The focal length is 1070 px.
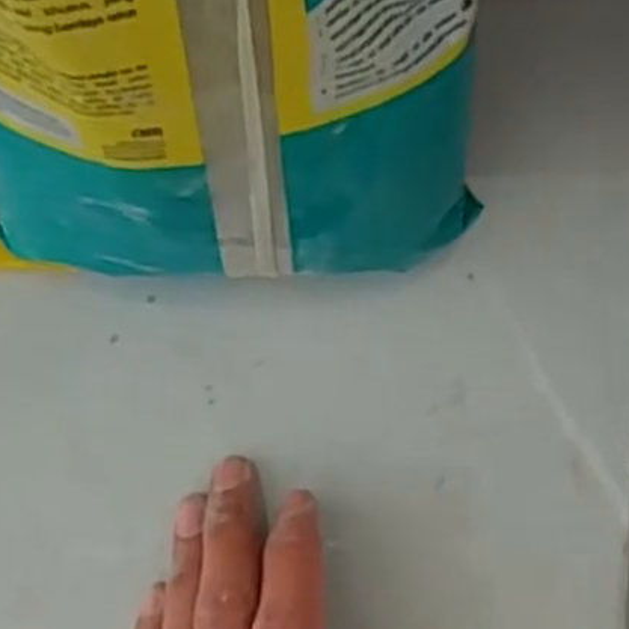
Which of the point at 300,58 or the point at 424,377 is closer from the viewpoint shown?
the point at 300,58

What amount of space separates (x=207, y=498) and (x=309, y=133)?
122 mm

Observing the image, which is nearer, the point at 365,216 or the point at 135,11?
the point at 135,11

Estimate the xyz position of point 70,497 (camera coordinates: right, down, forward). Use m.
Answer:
(-0.077, 0.058, 0.340)

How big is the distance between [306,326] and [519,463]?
0.263 feet

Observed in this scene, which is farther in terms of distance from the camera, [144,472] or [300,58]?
[144,472]

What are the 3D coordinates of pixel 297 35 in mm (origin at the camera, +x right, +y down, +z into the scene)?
(-4, -62, 239)

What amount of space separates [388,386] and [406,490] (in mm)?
33

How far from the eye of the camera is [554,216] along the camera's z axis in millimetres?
350

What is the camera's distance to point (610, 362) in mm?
340

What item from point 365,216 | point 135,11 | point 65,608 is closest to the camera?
point 135,11

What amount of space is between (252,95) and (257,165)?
0.079ft

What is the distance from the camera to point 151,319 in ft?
1.138

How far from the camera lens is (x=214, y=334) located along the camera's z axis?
1.132 ft

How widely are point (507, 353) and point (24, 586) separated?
0.168 metres

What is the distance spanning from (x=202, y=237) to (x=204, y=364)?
0.195 ft

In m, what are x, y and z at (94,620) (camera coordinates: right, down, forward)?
(-0.068, 0.095, 0.332)

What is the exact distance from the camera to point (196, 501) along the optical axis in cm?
33.0

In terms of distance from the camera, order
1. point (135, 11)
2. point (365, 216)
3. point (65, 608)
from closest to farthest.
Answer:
point (135, 11)
point (365, 216)
point (65, 608)

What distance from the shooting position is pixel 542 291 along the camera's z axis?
345 millimetres

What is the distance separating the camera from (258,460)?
1.099 feet

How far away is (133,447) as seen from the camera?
1.120 ft

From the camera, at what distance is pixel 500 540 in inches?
13.07
